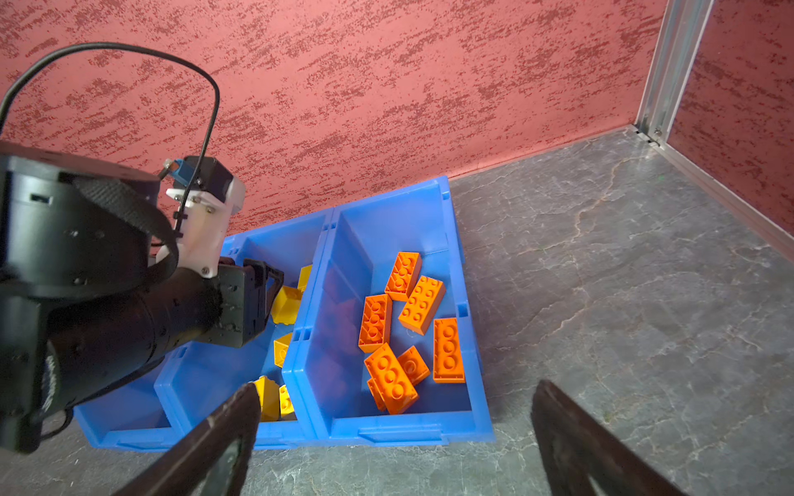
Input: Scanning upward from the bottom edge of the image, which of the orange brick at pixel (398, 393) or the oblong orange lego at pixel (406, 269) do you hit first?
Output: the orange brick
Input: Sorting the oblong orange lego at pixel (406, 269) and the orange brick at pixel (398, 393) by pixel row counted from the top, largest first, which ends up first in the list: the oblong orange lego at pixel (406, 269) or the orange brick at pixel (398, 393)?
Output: the orange brick
